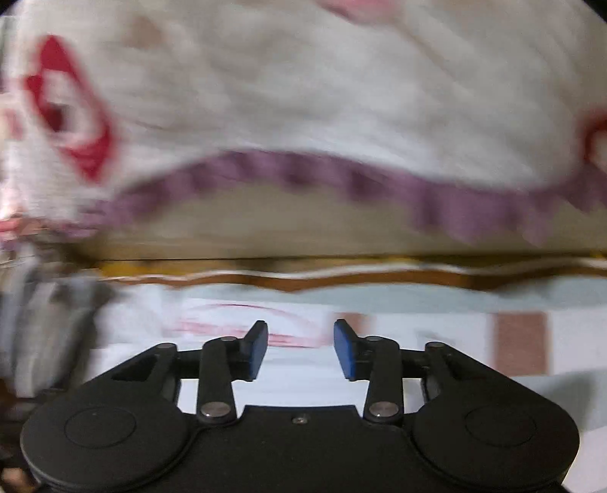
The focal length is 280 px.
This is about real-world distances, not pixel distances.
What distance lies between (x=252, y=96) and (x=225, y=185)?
0.117 meters

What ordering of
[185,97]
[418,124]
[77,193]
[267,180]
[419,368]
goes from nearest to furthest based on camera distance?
1. [419,368]
2. [418,124]
3. [185,97]
4. [267,180]
5. [77,193]

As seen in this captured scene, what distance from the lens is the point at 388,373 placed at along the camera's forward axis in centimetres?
7.2

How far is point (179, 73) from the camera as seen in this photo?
168 millimetres

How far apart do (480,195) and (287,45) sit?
144 mm

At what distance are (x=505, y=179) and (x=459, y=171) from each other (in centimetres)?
3.0

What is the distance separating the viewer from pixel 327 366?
0.297 metres

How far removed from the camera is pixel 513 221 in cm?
14.9

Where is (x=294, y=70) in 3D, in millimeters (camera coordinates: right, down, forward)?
(-5, -106, 148)

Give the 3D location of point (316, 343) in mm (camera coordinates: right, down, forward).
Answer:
(15, 114, 320)

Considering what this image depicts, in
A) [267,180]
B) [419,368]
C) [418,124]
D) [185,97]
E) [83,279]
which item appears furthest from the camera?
[83,279]

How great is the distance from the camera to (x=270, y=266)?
42.1 centimetres

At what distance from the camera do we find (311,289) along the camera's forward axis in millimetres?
366

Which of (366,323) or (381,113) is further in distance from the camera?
(366,323)

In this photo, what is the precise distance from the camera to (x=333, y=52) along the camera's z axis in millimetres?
129

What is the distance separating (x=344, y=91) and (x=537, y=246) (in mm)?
257

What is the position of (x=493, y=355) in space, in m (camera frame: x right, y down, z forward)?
(0.188, 0.104, 0.219)

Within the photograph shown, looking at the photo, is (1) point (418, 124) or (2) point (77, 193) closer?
(1) point (418, 124)

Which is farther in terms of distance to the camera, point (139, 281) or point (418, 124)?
point (139, 281)

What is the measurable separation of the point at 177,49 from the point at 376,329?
1.051 ft

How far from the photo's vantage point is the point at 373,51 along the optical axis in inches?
4.67

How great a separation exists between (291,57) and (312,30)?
0.023 metres

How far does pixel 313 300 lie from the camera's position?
35.7 centimetres
